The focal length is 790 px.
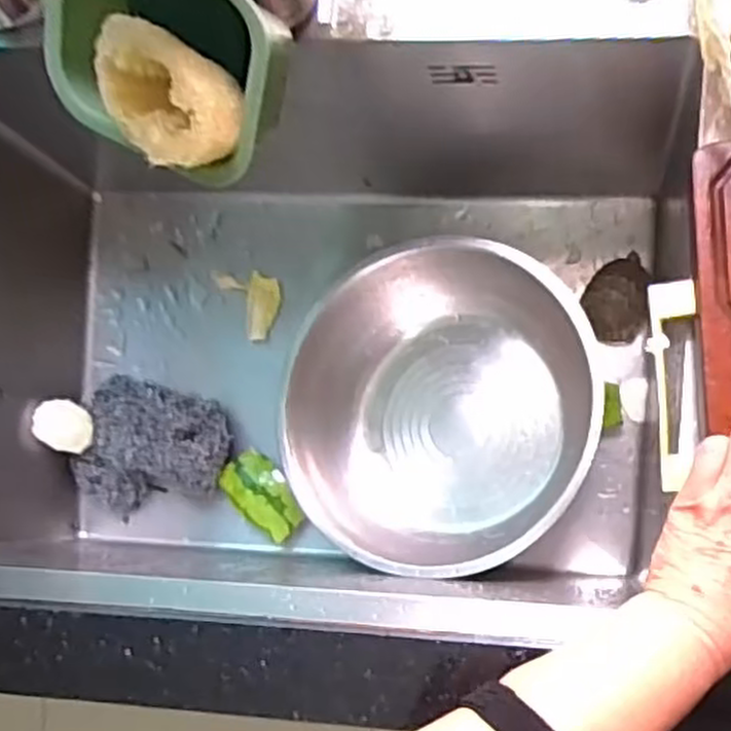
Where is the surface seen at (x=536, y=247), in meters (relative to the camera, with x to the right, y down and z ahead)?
(0.157, -0.098, 0.730)

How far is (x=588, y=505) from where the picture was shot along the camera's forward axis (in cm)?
66.0

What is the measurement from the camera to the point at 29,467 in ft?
2.451

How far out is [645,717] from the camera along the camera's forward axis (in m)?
0.329

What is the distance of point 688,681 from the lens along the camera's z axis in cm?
34.6

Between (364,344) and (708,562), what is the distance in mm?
404

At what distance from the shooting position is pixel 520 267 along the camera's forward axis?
639 millimetres

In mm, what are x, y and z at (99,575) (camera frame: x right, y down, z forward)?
(-178, 148, 557)

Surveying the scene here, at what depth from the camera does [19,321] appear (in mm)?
761

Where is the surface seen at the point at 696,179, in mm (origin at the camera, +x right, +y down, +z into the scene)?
(194, -103, 467)

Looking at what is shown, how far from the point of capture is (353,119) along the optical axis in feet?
2.467

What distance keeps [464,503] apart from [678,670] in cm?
35.1

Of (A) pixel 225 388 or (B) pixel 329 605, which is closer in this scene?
(B) pixel 329 605

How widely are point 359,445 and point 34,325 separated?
300mm

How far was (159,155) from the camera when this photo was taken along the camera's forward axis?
51.4 cm

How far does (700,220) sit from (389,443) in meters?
0.359

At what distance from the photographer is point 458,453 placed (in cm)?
70.9

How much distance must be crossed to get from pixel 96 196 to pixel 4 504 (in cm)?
30.1

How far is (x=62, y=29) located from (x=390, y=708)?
17.66 inches
